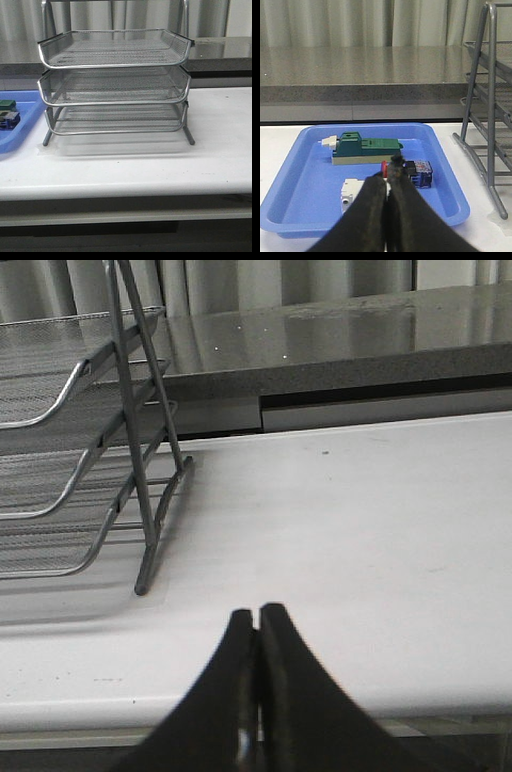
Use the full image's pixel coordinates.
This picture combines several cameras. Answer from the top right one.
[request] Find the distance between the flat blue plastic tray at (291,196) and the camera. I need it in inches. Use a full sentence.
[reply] From the viewpoint of this photo, the flat blue plastic tray at (291,196) is 18.7 inches away.
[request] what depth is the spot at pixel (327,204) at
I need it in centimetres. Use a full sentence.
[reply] The spot at pixel (327,204) has a depth from the camera of 46.4 centimetres.
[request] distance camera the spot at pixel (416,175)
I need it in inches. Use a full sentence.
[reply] The spot at pixel (416,175) has a depth from the camera of 19.3 inches.
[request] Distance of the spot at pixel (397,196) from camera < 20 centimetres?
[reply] yes
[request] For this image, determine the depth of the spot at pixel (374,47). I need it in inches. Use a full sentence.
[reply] The camera sees the spot at pixel (374,47) at a depth of 50.5 inches.
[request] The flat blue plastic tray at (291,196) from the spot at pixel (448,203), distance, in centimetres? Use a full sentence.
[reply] The distance from the flat blue plastic tray at (291,196) to the spot at pixel (448,203) is 22.3 centimetres.
